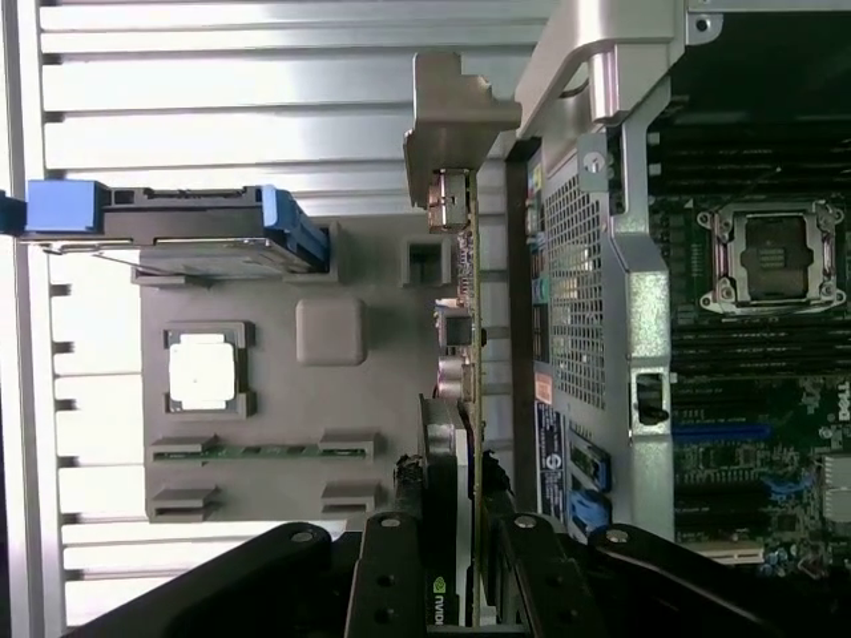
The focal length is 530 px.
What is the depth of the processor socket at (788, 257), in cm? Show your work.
True size ≈ 8.5 cm
Endpoints: (713, 260), (834, 256)
Size in pixels = √((834 − 713)² + (260 − 256)²) = 121 px
Distance = focal length × true size / size in pixels = 530 × 8.5 / 121 = 37.2 cm
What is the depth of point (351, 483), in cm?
36.3
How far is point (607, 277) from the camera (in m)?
0.223
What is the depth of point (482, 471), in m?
0.142
